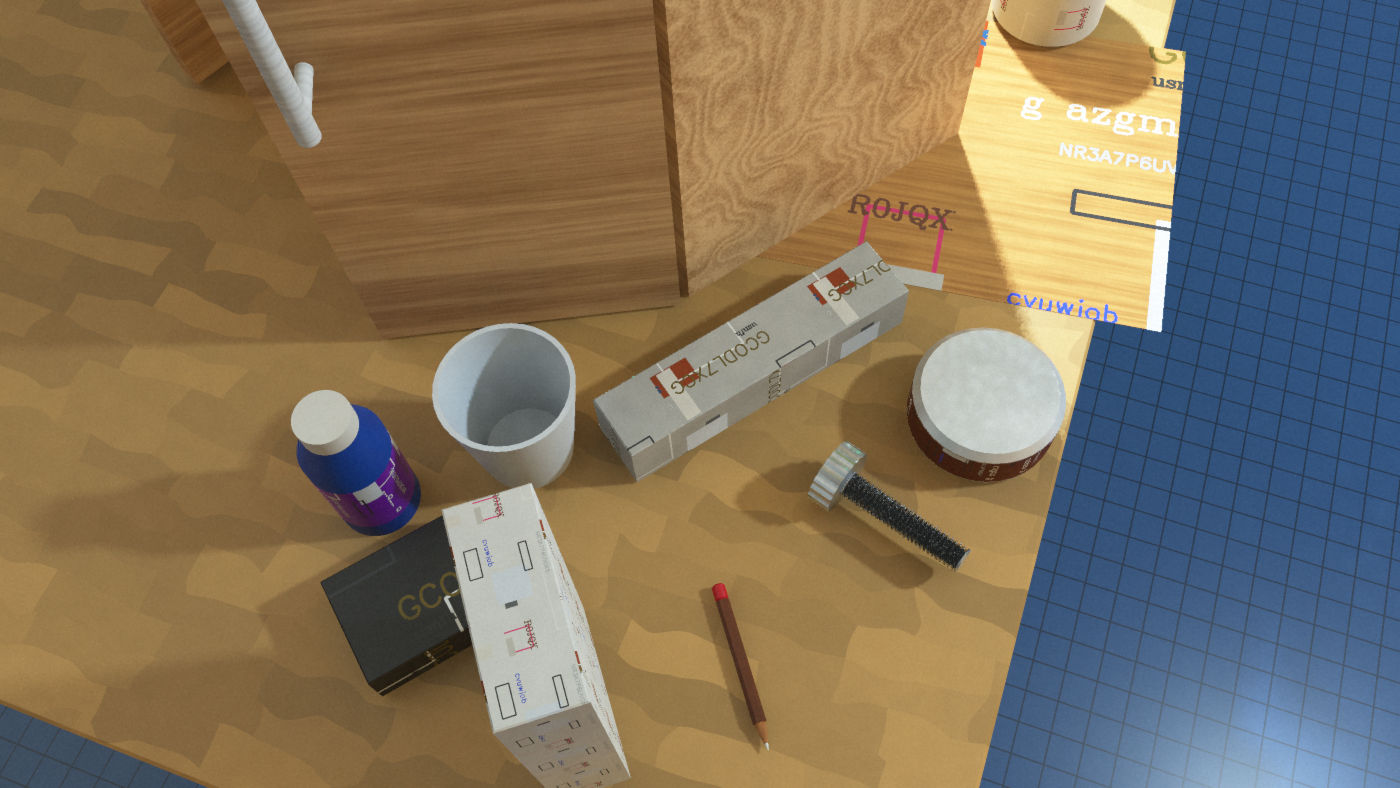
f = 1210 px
Operator: Estimate the distance between the camera and the bolt at x=879, y=504. In mm, please. Roughly is fine. Answer in a sentence.
Robot: The photo places the bolt at x=879, y=504 at a depth of 654 millimetres.
Operator: What's the camera depth reading for the pencil at x=741, y=661? In mm, please. Roughly is fine. Answer in a sentence.
Robot: Relative to the camera, the pencil at x=741, y=661 sits at a depth of 636 millimetres.
Operator: What depth would a depth sensor at the camera report for the box at x=750, y=360? In mm, please. Roughly is fine. Answer in a sentence.
Robot: Along the camera's viewing axis, the box at x=750, y=360 is 680 millimetres out.
